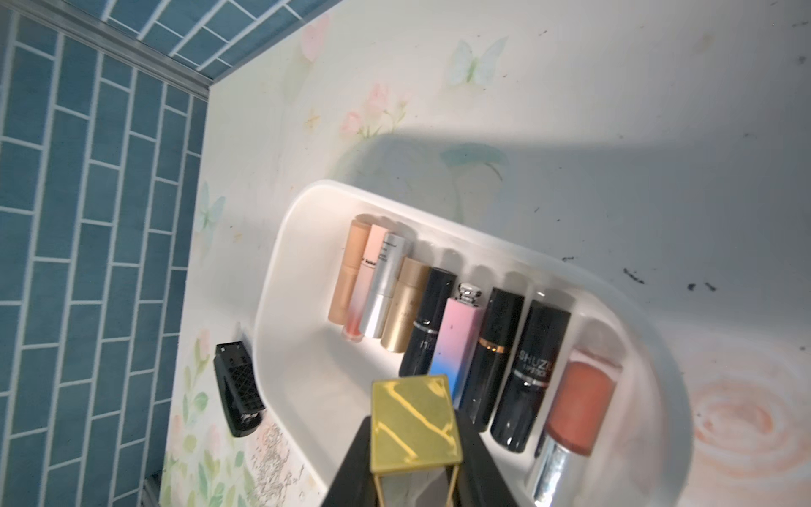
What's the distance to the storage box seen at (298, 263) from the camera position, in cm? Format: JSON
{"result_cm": 23.4}
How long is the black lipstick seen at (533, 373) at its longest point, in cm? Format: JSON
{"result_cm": 7.6}
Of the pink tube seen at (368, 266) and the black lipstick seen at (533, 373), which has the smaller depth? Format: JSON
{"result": "black lipstick"}
